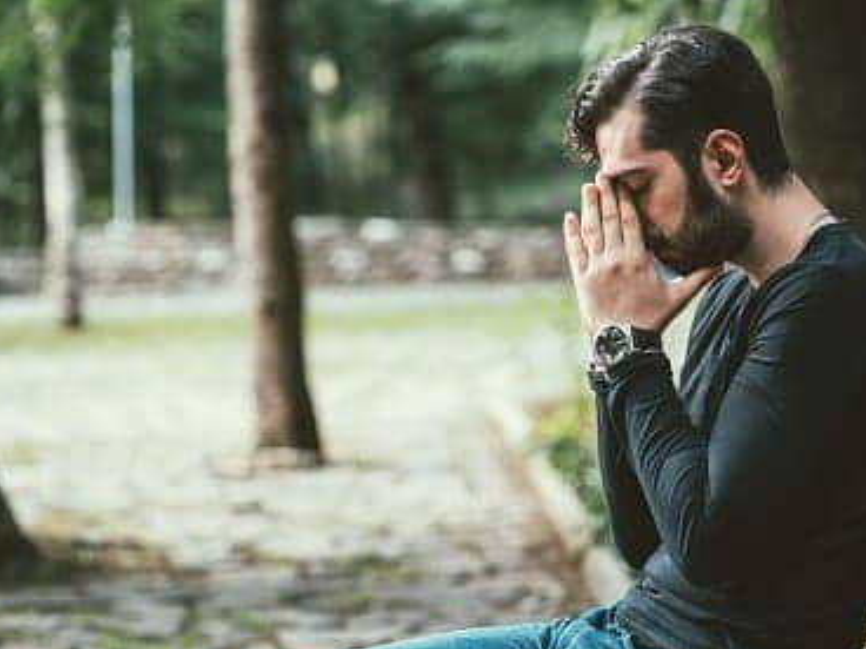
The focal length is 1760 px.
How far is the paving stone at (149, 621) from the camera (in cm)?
677.7
